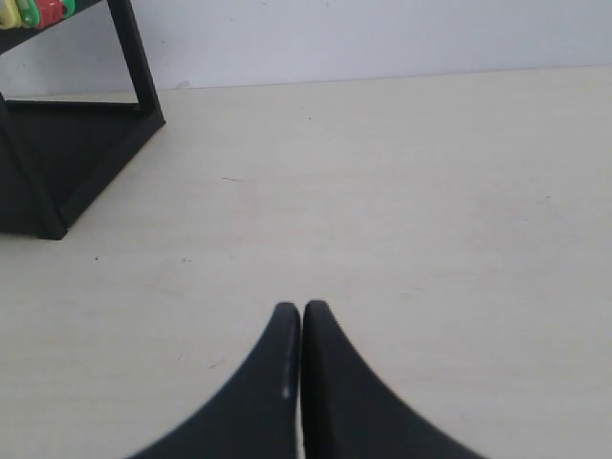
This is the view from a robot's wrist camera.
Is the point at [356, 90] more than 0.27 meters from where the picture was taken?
Yes

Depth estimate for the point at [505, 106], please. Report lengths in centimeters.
55.7

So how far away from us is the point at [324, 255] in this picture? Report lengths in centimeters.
37.9

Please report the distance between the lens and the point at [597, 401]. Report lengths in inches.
10.6

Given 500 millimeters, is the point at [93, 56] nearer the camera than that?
No

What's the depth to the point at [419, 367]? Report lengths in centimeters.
29.4

